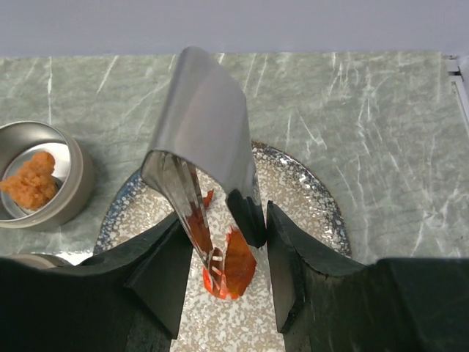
how much distance between gripper fingers and the round stoneware plate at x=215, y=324
1: 0.111 metres 2: 0.200 metres 3: 0.653 metres 4: 0.362 metres
Answer: 2
